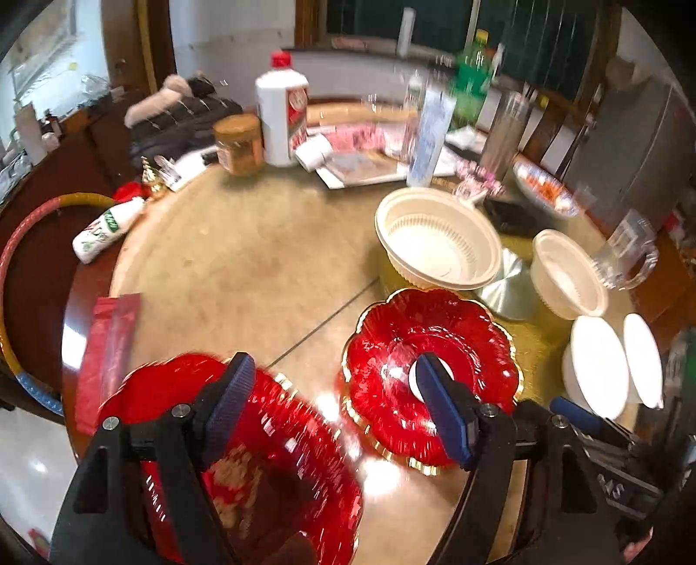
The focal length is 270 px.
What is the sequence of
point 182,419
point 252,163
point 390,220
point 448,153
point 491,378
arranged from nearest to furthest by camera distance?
1. point 182,419
2. point 491,378
3. point 390,220
4. point 252,163
5. point 448,153

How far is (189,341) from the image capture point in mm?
255

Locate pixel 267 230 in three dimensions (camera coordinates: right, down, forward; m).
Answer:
(-0.091, -0.074, 0.350)

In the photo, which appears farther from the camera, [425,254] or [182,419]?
[425,254]

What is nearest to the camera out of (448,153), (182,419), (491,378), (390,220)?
(182,419)

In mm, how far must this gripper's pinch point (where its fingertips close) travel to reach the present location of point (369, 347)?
90

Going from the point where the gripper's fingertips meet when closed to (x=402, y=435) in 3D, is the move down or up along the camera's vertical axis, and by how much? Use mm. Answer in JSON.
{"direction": "down", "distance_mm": 80}

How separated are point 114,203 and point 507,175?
80.6cm

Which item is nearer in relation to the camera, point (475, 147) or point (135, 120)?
point (135, 120)

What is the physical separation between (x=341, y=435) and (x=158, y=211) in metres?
0.43

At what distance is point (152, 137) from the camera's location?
0.37 meters

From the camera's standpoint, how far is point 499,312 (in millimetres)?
271

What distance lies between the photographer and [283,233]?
350 mm

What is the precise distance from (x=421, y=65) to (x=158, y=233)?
1.50 metres

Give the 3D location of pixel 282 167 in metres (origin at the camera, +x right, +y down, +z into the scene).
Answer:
(-0.093, -0.209, 0.439)

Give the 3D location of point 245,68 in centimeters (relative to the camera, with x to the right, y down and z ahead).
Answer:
(-52.9, -128.3, 113.7)

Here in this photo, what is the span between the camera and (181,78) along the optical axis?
13.78 inches

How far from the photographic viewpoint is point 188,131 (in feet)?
1.37

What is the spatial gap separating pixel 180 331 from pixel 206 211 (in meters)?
0.20

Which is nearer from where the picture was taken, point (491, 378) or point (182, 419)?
point (182, 419)

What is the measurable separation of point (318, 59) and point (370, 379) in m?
1.59

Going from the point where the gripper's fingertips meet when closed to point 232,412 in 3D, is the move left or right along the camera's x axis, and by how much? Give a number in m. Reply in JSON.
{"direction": "left", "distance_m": 0.038}

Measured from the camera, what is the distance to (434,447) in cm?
17.0

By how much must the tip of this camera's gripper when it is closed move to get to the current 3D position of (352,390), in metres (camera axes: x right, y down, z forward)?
(0.013, 0.042, 0.056)

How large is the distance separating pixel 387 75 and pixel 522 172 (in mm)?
1117

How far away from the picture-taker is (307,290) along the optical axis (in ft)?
0.99

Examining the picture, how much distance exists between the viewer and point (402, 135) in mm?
521
